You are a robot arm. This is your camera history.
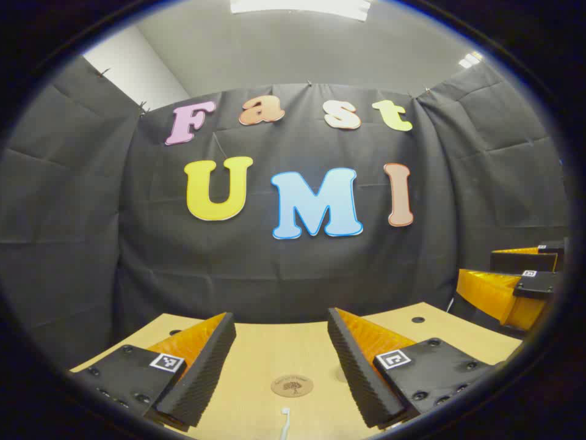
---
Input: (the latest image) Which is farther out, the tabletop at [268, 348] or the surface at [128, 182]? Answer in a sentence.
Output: The more distant is the surface at [128, 182].
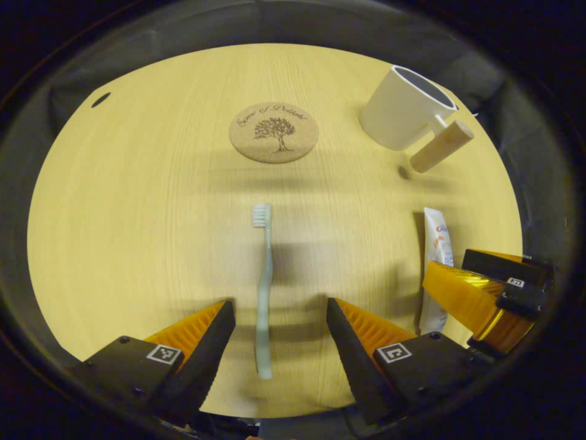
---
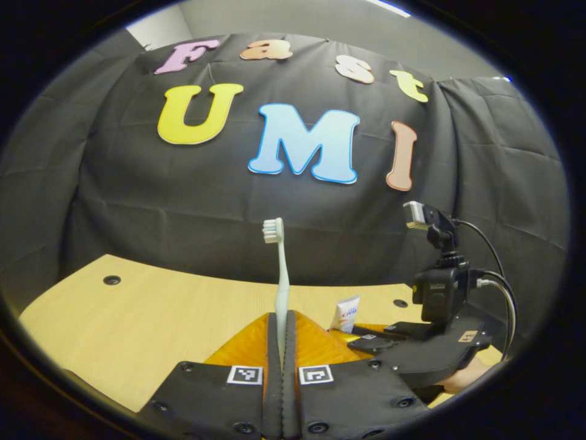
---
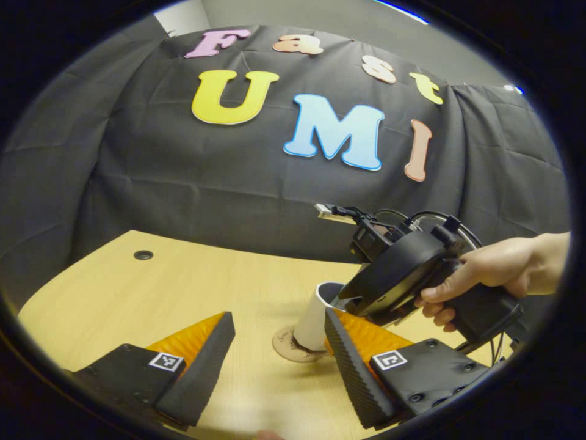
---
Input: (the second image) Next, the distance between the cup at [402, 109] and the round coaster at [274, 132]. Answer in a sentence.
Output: That's roughly 13.8 cm.
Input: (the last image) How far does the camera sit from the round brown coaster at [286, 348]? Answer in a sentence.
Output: It's roughly 27.7 cm from the lens.
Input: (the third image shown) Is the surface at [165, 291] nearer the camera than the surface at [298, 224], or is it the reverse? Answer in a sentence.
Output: The surface at [165, 291] is the nearer one.
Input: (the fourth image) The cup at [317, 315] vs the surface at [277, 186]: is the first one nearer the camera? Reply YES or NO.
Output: YES
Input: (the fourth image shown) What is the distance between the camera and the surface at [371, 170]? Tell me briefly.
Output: Approximately 79.8 cm.
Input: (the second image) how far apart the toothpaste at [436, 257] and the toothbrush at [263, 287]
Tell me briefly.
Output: About 17.4 cm.
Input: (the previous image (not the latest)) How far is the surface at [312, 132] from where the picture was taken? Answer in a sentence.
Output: It's roughly 70.1 cm from the lens.
